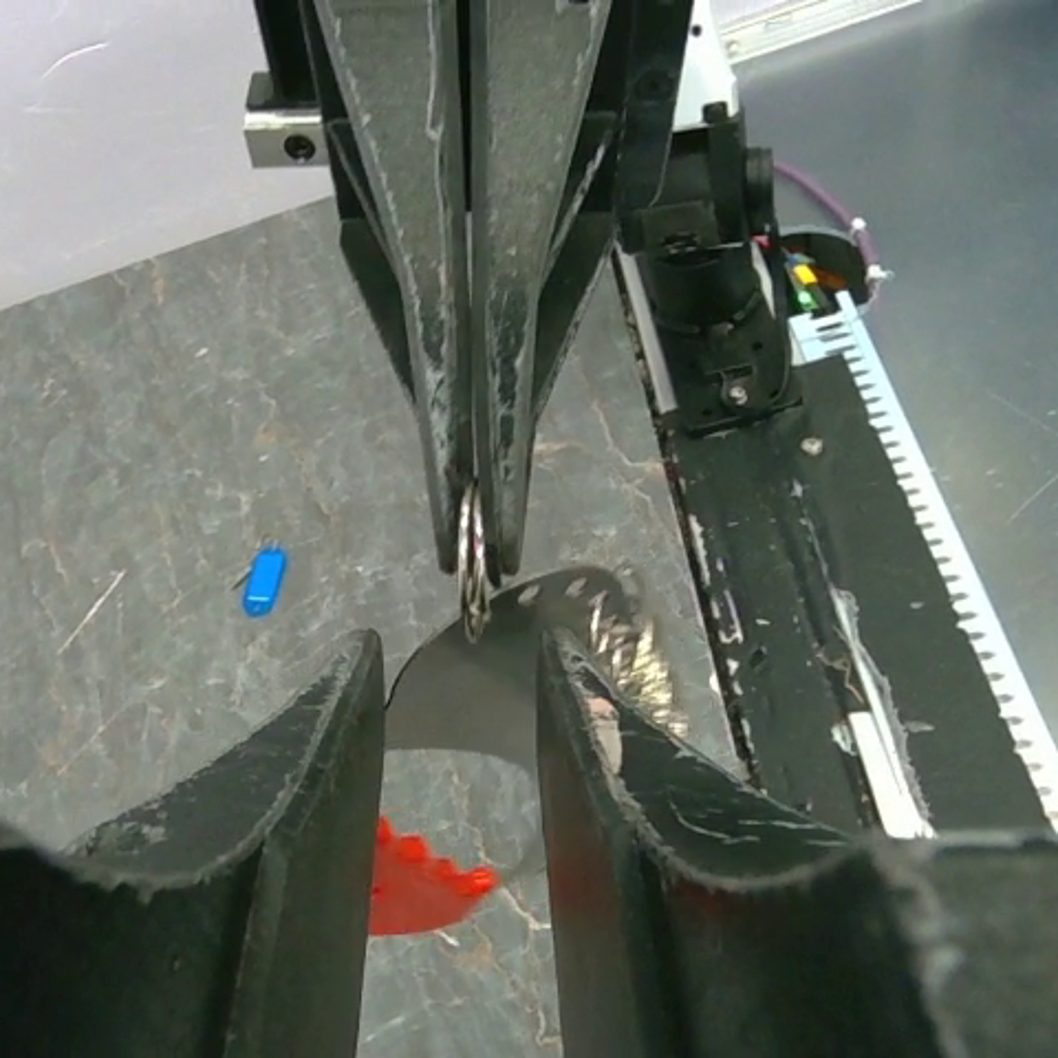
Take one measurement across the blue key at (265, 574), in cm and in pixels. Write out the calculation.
Physical size: about 4.7 cm
Opposite edges: (252, 616), (275, 547)
Apparent size = sqrt((275 - 252)^2 + (616 - 547)^2) = 73 px
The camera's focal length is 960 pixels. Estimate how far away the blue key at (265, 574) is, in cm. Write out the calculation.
Distance = focal length * physical size / apparent size = 960 * 4.7 / 73 = 61.8 cm
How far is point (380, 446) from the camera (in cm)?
64.0
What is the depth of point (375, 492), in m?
0.618
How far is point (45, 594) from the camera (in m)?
0.662
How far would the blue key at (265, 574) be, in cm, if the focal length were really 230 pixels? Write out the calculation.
Distance = focal length * physical size / apparent size = 230 * 4.7 / 73 = 14.8 cm
